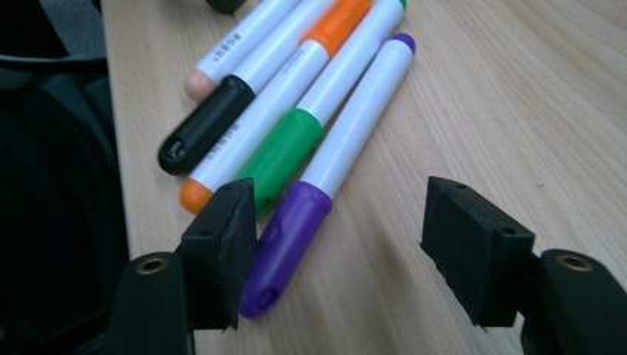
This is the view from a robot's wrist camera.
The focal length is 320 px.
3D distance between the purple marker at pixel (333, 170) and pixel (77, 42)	1212 millimeters
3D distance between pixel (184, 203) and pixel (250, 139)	34 millimeters
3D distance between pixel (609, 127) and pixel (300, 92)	135 millimeters
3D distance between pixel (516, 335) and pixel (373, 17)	138 millimeters
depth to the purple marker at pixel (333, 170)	117 millimeters
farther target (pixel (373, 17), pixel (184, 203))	pixel (373, 17)
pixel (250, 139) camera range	123 millimeters
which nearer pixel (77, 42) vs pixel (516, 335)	pixel (516, 335)
